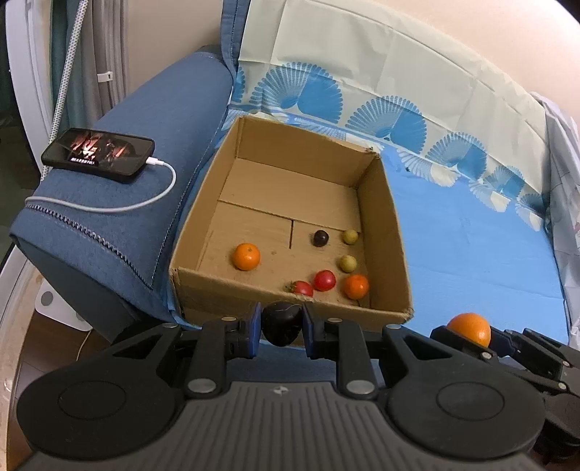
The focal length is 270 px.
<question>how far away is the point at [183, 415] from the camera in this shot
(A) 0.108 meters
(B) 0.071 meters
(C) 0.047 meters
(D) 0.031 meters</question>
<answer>C</answer>
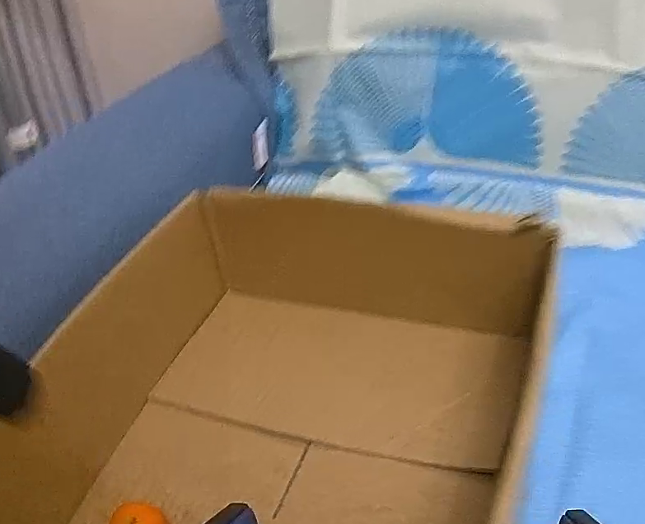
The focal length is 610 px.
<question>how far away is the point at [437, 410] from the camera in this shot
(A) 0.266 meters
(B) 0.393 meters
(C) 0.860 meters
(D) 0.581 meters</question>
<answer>B</answer>
